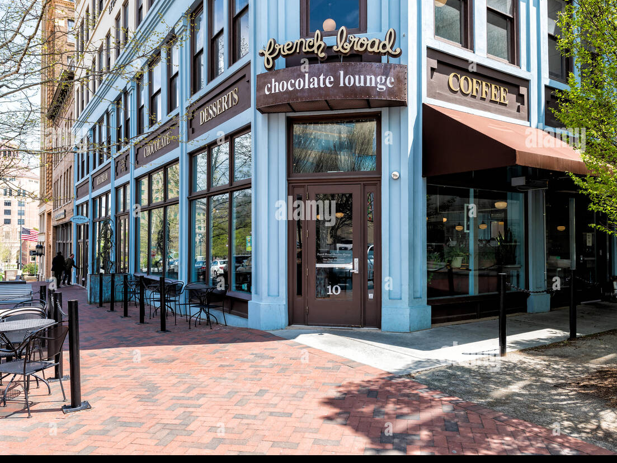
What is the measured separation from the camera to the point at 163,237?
14.5 meters

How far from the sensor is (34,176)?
6228cm

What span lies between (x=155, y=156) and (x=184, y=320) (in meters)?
6.79

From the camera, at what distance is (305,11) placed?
8.88 m

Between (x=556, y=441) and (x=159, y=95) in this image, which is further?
(x=159, y=95)

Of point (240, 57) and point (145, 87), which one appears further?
point (145, 87)

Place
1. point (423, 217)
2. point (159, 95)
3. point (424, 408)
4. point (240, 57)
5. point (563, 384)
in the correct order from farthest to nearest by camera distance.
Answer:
point (159, 95) → point (240, 57) → point (423, 217) → point (563, 384) → point (424, 408)

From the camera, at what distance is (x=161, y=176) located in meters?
15.1

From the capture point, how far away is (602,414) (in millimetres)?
4502

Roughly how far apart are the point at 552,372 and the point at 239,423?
165 inches

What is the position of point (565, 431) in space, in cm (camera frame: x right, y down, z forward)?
(228, 178, 408)

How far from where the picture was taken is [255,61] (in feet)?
29.8

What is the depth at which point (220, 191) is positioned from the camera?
424 inches

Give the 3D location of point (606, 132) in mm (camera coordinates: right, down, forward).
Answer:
(3657, -1216, 5702)

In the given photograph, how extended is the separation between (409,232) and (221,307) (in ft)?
15.6

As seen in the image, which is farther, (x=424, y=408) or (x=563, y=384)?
(x=563, y=384)

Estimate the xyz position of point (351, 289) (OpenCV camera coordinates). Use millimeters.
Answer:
(794, 1082, 8625)

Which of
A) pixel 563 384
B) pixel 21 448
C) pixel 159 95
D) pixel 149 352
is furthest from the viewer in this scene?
pixel 159 95

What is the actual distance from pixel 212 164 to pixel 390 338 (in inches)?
249

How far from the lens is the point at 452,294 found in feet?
30.4

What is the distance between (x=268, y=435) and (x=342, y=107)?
6257 mm

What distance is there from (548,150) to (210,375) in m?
6.62

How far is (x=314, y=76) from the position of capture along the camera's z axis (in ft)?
26.8
